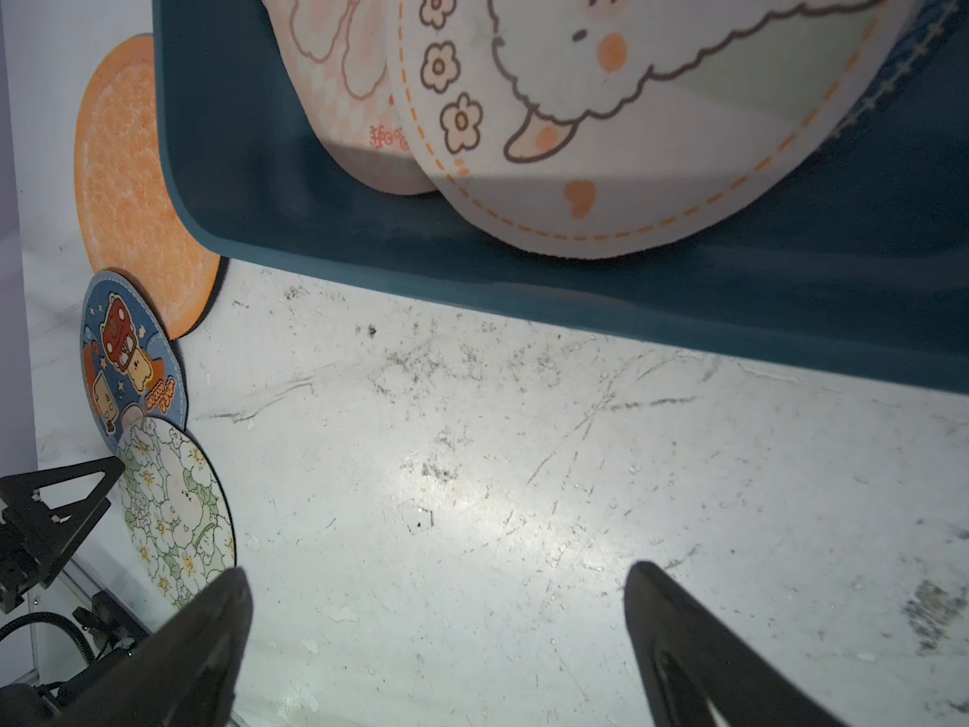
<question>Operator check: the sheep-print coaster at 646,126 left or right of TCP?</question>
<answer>Right.</answer>
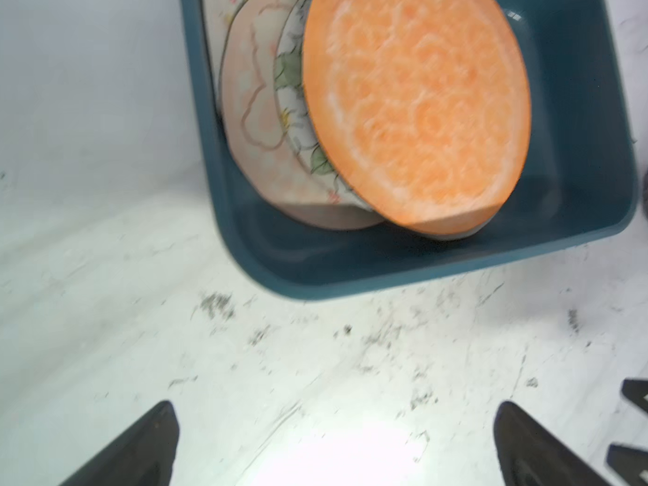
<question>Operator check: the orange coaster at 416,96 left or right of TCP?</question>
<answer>Right.</answer>
